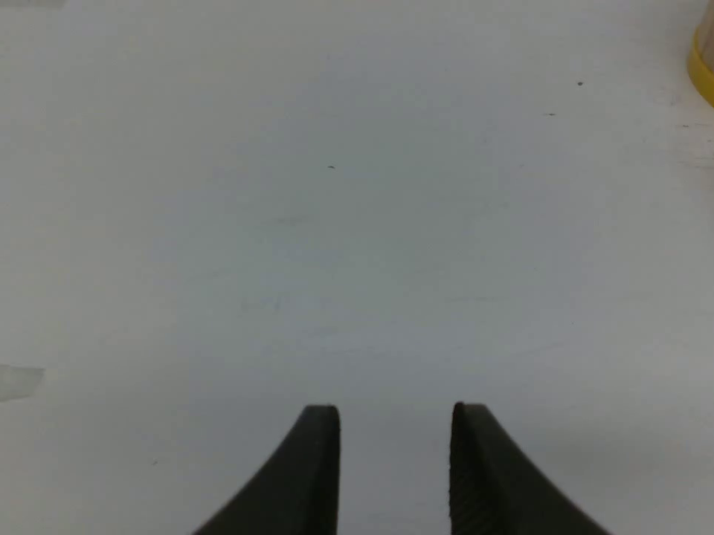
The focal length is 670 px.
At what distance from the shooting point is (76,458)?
0.800 ft

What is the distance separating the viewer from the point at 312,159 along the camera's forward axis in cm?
37.9

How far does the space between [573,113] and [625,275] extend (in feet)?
0.48

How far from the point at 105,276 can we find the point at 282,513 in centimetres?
25.3

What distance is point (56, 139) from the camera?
0.39m

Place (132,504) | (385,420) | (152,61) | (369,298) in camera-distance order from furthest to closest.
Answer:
1. (152,61)
2. (369,298)
3. (385,420)
4. (132,504)

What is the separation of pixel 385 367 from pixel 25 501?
138mm

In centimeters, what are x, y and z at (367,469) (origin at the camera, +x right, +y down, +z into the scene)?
(0.4, 7.3, 24.1)

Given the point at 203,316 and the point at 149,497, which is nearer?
the point at 149,497

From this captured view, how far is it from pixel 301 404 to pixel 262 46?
0.990ft

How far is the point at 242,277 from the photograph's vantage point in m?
0.31

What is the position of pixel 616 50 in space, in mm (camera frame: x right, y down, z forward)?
(187, -156, 483)

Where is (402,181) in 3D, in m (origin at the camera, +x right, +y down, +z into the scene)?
(0.025, -0.047, 0.366)

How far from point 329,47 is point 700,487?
364 millimetres

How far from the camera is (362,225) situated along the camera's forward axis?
1.112 feet

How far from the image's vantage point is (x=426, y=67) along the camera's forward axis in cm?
45.8

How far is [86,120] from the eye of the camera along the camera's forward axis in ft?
1.32

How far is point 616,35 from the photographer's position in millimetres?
501

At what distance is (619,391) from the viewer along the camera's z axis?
268 mm

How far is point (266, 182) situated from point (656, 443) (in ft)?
0.74

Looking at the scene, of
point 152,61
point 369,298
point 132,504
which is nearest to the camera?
point 132,504

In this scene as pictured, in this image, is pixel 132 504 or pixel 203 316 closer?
pixel 132 504

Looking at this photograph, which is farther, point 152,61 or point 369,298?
point 152,61
